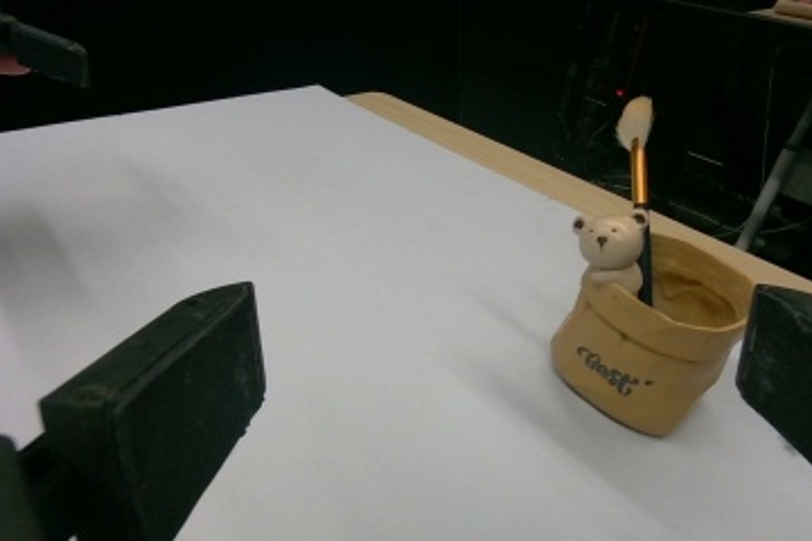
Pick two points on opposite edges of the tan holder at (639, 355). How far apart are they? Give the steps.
True size ≈ 9.7 cm
Edges: (605, 414), (694, 247)
Size in the image = √((694 − 605)² + (414 − 247)²) = 189 px
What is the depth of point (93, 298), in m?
0.298
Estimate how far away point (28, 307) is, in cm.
28.7
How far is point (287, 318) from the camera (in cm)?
29.8
